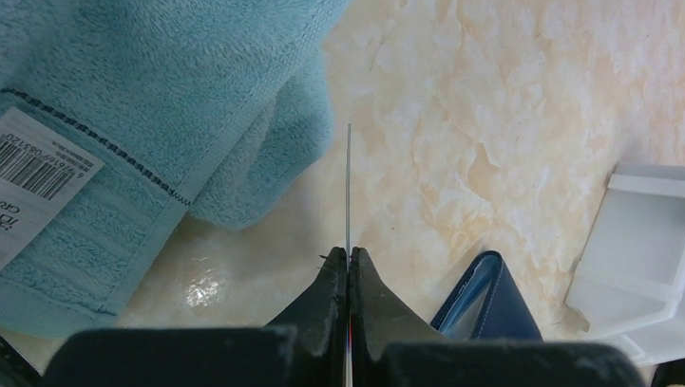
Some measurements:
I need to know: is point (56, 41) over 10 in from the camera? no
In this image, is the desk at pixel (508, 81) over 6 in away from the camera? yes
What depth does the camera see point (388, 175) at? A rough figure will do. Close to 9 in.
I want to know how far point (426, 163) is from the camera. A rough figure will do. I'd estimate 9 in.
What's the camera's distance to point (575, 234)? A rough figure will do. Approximately 14 in.
